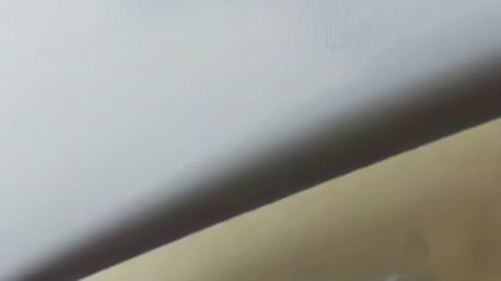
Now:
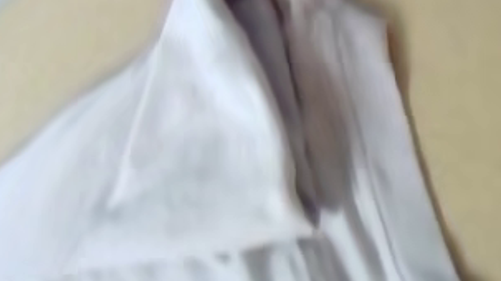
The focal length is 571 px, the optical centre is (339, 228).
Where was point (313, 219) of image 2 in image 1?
out of view
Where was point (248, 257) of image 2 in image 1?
out of view
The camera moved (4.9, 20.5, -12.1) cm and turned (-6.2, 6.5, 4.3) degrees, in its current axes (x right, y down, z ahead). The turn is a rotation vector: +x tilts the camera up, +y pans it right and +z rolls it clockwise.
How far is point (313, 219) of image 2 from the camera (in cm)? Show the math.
Match in image 1: out of view, so can't triangulate
Estimated depth ≈ 22.9 cm
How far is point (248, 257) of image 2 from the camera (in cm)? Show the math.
Match in image 1: out of view, so can't triangulate
Estimated depth ≈ 24.2 cm
